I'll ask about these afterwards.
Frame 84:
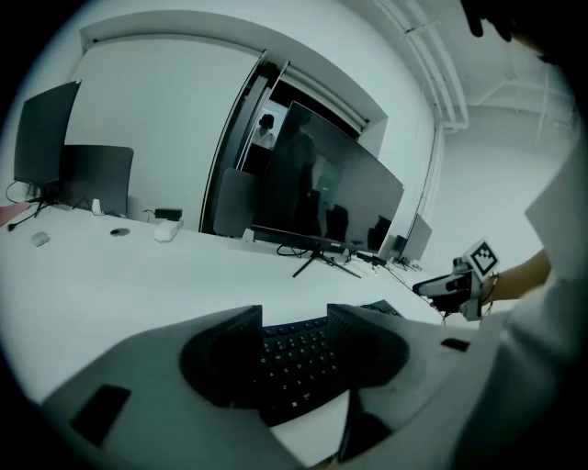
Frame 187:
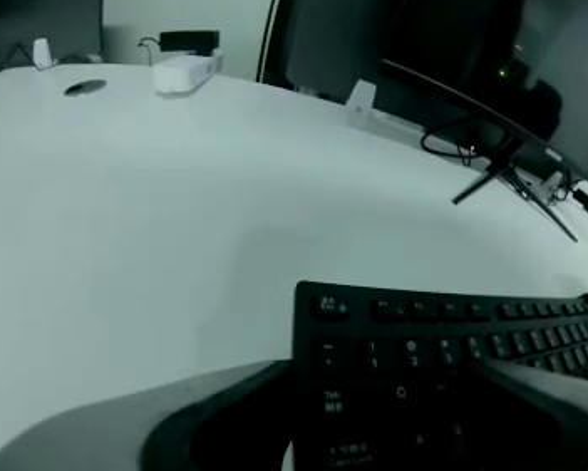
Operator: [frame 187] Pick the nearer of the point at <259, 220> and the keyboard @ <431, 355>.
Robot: the keyboard @ <431, 355>
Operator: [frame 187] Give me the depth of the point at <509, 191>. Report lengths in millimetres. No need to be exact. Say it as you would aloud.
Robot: three hundred forty-nine millimetres
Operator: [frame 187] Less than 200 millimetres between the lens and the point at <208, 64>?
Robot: no
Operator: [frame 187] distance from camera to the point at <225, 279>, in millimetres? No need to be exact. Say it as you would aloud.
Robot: one hundred sixty-nine millimetres
